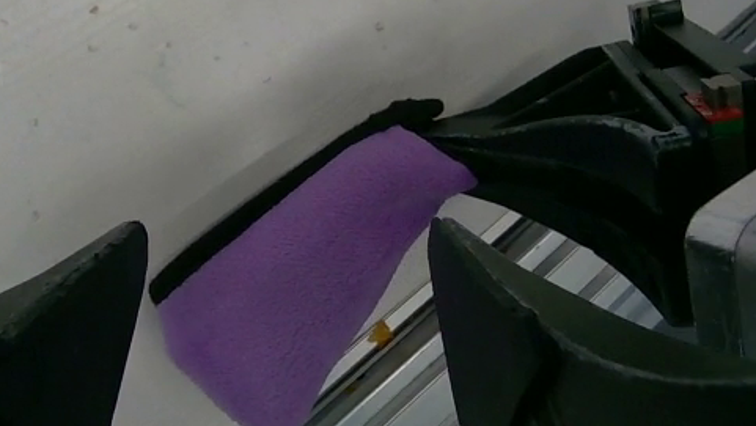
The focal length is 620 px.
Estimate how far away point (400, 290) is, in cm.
29.3
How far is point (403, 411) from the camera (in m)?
0.29
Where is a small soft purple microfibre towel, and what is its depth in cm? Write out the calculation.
Pixel: (258, 326)
Endpoints: (209, 394), (401, 127)
Apparent span = √((401 − 209)² + (394 − 127)²) = 329 px
Real span ≈ 12.5 cm
Depth = focal length × real span / apparent span = 620 × 12.5 / 329 = 23.6 cm
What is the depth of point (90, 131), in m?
0.24
